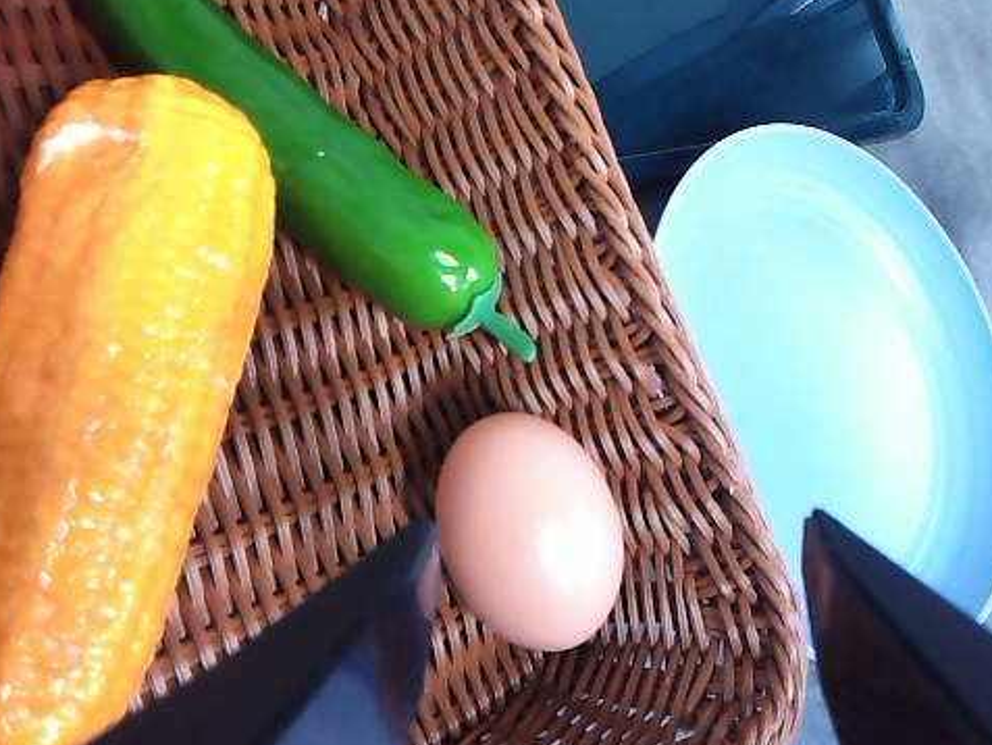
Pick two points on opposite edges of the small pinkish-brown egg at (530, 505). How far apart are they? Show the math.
Physical span: about 5.6 cm
Edge pixels: (530, 415), (530, 650)
Apparent span = 650 - 415 = 235 px
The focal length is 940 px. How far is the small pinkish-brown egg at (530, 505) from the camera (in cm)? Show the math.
Depth = focal length * physical span / apparent span = 940 * 5.6 / 235 = 22.4 cm
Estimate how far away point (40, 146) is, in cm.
18.4
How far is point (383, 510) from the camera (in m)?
0.241
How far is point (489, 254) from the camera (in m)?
0.236
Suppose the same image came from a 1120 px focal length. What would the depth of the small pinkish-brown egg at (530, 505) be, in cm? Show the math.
Depth = focal length * physical span / apparent span = 1120 * 5.6 / 235 = 26.7 cm
